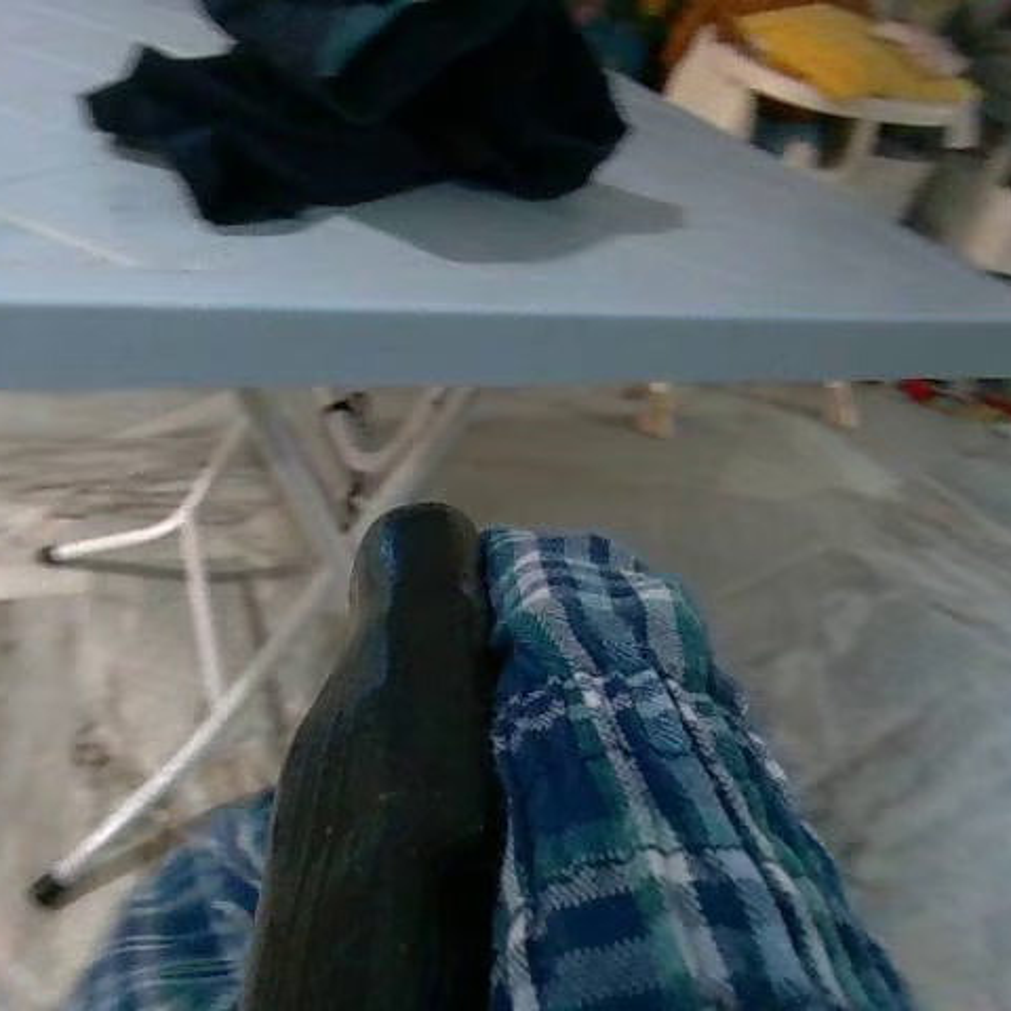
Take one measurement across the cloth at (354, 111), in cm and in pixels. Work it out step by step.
Actual size ≈ 31.2 cm
Opposite edges: (89, 111), (616, 111)
Size in the image = 616 - 89 = 527 px
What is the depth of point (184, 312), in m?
0.363
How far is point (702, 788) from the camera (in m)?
0.061
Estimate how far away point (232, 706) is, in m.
0.859
